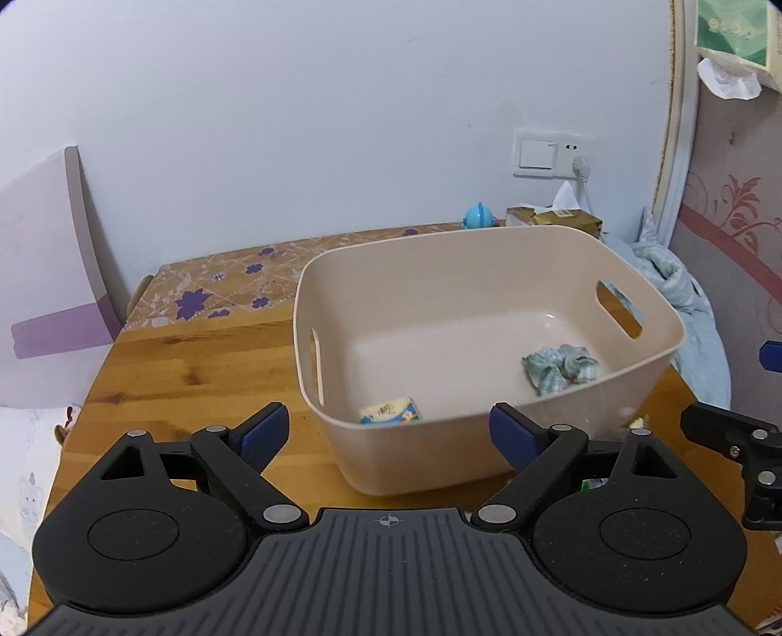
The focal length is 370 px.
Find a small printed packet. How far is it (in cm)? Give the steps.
Location: (390, 410)
Endpoints: (360, 417), (416, 408)
Size in the image = √((416 − 360)² + (417 − 408)²) = 57 px
Real size ≈ 4.8 cm
Distance from the camera = focal length × real size ÷ size in the image = 370 × 4.8 ÷ 57 = 31.2 cm
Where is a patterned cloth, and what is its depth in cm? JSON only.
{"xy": [220, 289], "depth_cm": 51.1}
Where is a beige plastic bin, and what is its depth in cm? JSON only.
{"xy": [489, 245], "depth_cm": 35.7}
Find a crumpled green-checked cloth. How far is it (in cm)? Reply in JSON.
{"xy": [560, 367], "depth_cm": 30.9}
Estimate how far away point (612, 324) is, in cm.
32.0
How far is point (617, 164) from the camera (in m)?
0.594
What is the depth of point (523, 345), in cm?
37.9
